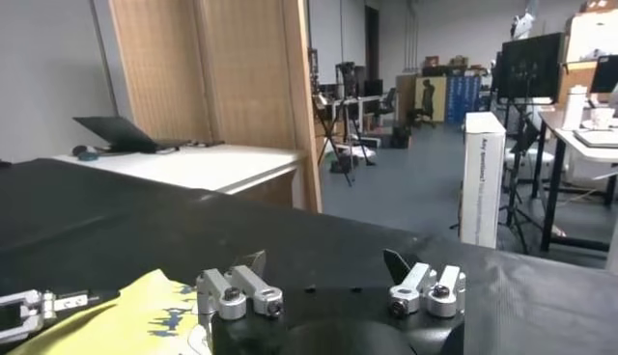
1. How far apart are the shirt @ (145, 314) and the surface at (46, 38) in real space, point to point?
~388.2 centimeters
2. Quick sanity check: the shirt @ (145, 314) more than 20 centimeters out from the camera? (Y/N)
Y
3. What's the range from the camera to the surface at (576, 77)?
I'd estimate 346.7 centimeters.
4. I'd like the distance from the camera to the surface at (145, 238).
64.5 centimeters or so.
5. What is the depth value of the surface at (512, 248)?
198.4 centimeters or so.
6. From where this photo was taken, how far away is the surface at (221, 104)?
182.3 centimeters, roughly.
